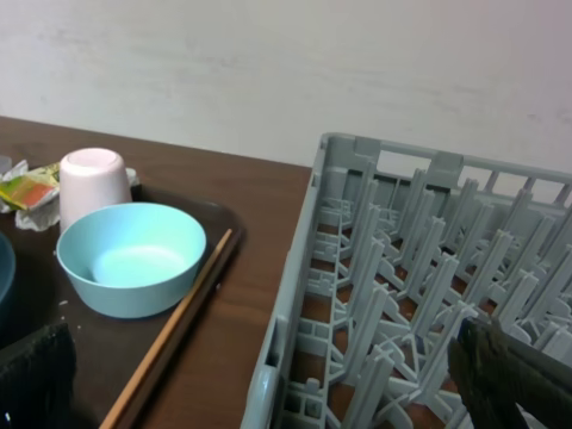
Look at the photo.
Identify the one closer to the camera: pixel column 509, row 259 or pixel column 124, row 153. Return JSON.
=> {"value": "pixel column 509, row 259"}
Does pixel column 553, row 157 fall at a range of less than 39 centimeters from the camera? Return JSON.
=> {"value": false}
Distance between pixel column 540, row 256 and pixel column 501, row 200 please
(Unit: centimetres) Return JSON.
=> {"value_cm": 8.1}
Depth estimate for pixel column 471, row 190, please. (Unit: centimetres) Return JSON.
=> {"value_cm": 44.8}
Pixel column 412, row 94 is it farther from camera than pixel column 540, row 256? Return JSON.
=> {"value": true}
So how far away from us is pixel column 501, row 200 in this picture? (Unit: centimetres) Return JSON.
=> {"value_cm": 46.1}
